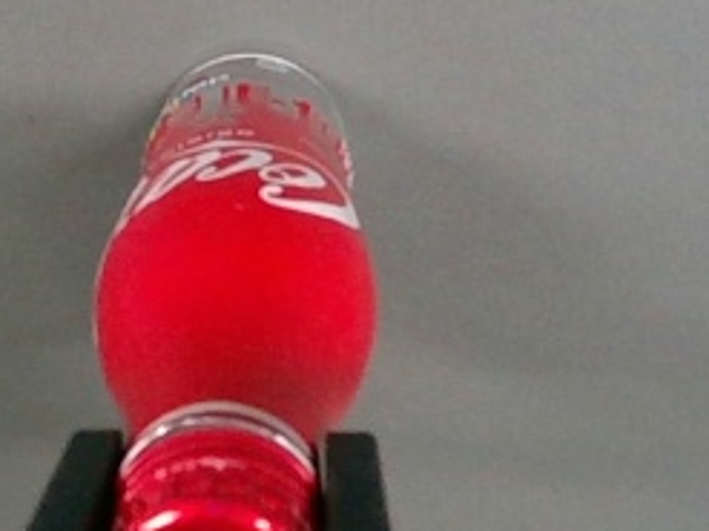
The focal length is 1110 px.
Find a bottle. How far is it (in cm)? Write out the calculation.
Pixel: (236, 274)
Edge pixels: (104, 370), (363, 370)
Size in the image = 363 - 104 = 259 px
Actual size ≈ 3.9 cm
Distance = focal length * actual size / size in the image = 1110 * 3.9 / 259 = 16.7 cm
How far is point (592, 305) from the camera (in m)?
0.314
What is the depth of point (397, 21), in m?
0.294
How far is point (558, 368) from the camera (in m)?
0.319
